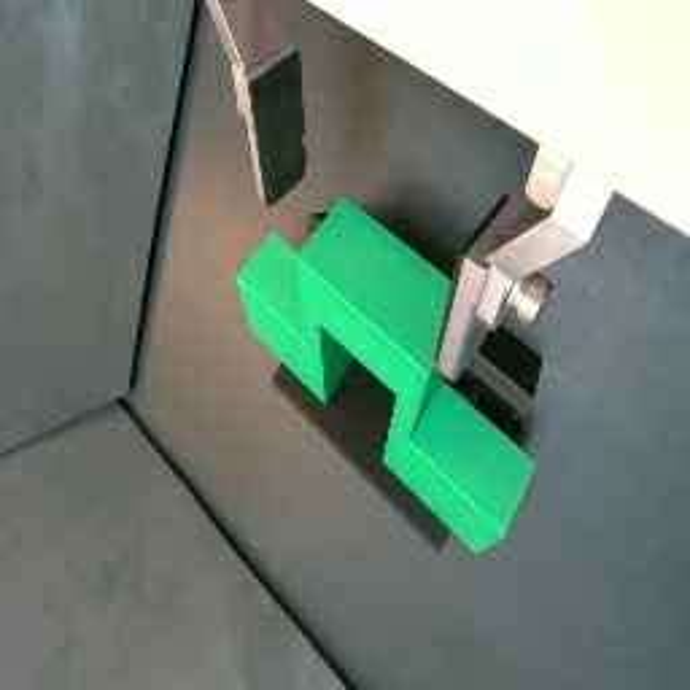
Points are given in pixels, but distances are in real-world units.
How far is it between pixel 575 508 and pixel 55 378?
399 mm

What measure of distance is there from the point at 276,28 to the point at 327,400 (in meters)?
0.151

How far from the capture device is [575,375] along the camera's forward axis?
0.675ft

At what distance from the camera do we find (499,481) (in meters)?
0.185

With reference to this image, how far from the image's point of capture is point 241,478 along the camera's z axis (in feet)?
1.109

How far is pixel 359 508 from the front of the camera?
0.937 ft

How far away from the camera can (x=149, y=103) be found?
0.288 metres

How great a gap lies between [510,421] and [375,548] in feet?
0.379

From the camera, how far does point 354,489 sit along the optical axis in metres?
0.285

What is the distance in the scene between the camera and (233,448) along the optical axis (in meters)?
0.337

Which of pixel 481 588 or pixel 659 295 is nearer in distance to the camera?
pixel 659 295

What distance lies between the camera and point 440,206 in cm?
22.4

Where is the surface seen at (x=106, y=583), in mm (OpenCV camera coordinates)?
(-191, 149, 345)

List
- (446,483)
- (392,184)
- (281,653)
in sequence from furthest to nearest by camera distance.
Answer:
(281,653) → (392,184) → (446,483)

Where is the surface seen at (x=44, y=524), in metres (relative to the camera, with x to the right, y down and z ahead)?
(-0.256, 0.118, 0.364)

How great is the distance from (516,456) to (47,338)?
0.360 meters

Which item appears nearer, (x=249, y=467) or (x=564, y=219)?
(x=564, y=219)

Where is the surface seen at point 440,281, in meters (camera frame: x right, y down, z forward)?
(0.039, -0.018, 0.157)

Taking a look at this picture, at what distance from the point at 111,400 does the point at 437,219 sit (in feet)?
1.033

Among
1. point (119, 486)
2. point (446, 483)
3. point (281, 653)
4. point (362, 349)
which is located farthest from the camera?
point (119, 486)

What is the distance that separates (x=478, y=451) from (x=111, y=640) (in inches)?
12.36

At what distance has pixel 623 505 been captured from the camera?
0.206 m

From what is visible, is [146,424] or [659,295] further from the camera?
[146,424]
